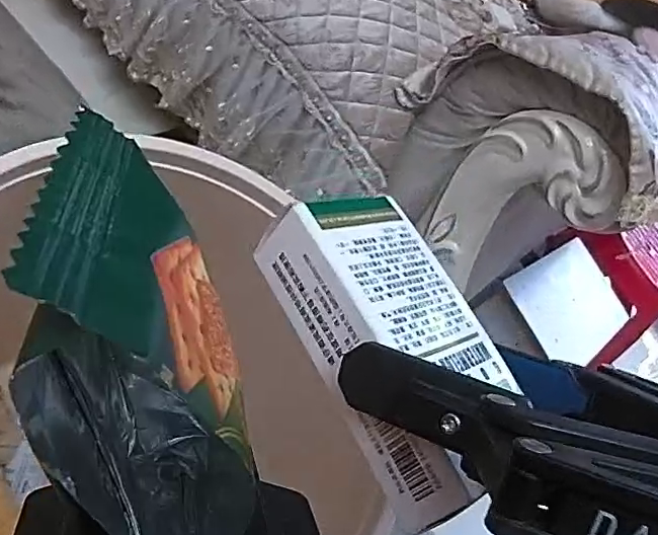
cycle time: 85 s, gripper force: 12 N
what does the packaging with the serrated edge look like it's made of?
It looks like thin, shiny plastic film.
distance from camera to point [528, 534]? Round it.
Judging by eye, point [528, 534] is 11 centimetres from the camera.
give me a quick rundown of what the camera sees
A black gripper is reaching in from the right, in front of a white printed box with barcodes. A green snack wrapper with a cracker picture is on the left, over a round tan surface with a pale rim. Behind them there's quilted, ruffled fabric and a carved, scroll-shaped piece, with something red at the right.
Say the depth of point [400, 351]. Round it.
From where the picture was taken, point [400, 351] is about 16 centimetres away.
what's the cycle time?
85 s
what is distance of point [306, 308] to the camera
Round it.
The depth of point [306, 308] is 18 centimetres.
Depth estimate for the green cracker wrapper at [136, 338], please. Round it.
The distance between the lens and the green cracker wrapper at [136, 338] is 8 centimetres.
